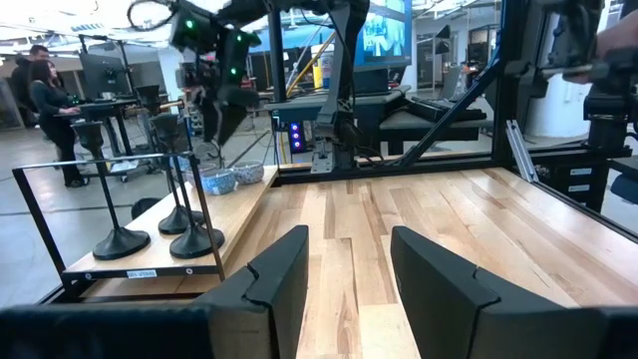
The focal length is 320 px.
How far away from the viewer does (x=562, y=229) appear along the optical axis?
1.817 ft

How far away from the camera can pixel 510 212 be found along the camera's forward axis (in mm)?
639

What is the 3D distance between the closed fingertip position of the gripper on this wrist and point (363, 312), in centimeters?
32.0

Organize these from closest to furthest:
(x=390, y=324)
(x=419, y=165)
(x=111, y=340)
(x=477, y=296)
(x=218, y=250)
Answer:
(x=111, y=340), (x=477, y=296), (x=390, y=324), (x=218, y=250), (x=419, y=165)

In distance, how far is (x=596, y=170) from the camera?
0.97m

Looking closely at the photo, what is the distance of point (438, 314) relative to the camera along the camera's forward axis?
7.4 cm

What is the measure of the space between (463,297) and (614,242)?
24.20 inches

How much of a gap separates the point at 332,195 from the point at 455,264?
0.75m

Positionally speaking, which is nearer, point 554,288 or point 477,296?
point 477,296

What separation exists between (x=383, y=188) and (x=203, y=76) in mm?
503

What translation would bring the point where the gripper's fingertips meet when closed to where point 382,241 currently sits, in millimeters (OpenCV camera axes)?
(97, 85, 464)

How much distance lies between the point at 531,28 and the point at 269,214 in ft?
2.69

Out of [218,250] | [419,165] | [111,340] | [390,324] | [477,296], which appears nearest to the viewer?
[111,340]

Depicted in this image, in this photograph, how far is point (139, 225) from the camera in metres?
0.62

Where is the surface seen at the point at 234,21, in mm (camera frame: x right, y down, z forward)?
(-153, -284, 564)

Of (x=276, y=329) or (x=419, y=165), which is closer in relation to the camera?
(x=276, y=329)

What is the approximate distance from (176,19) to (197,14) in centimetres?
3.5

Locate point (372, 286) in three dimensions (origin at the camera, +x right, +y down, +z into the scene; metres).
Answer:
(0.069, 0.142, 0.442)

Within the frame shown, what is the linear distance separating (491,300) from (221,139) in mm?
576

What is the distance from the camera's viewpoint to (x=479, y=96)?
0.91 meters

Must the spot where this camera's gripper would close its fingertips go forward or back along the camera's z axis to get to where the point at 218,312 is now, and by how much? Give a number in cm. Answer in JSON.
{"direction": "back", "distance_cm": 7.4}

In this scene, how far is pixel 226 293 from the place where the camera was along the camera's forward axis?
61 mm

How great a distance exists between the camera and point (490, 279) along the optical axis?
0.07 meters

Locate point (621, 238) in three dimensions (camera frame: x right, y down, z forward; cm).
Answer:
(47.7, 8.9, 50.8)

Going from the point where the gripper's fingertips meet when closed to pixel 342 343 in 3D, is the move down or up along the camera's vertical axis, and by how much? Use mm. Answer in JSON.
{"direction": "down", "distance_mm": 158}

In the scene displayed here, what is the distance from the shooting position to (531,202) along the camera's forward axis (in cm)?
67.1

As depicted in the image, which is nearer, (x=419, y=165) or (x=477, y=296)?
(x=477, y=296)
